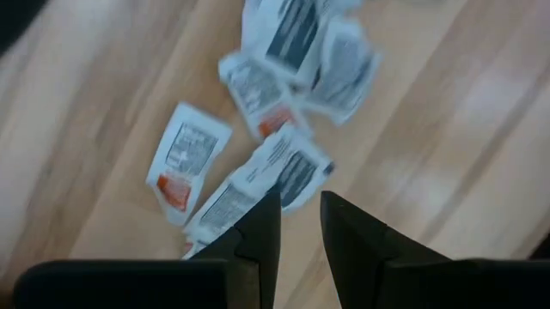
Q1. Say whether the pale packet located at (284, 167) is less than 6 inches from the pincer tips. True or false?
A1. true

